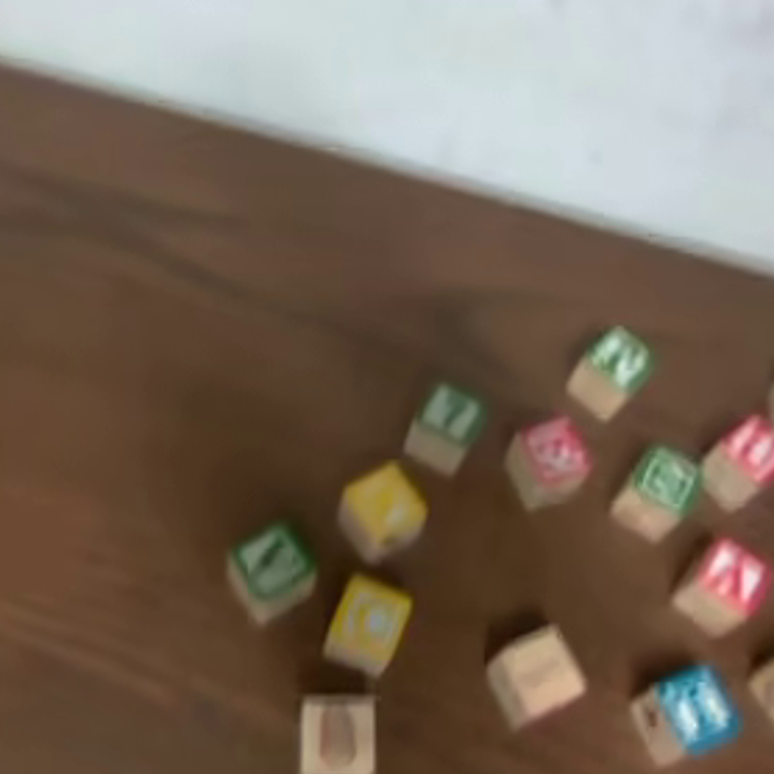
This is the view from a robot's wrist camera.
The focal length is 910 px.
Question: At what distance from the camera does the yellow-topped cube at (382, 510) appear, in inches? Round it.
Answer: Approx. 17in

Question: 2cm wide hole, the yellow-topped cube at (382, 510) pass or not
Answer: Nope

